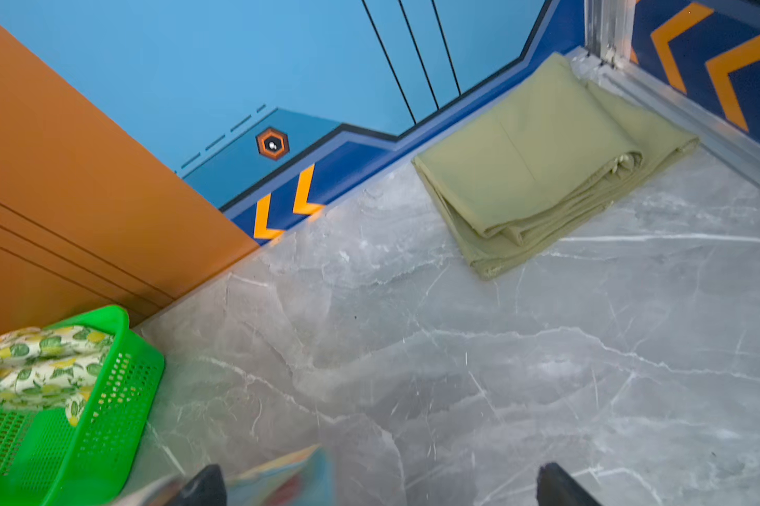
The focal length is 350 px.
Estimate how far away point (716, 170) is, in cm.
31.5
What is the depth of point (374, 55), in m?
0.44
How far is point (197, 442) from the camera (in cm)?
44.5
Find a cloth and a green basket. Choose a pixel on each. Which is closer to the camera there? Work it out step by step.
Cloth: pixel (563, 148), depth ≈ 36.5 cm
Green basket: pixel (19, 466), depth ≈ 59.0 cm
Depths: 36.5 < 59.0
Answer: cloth
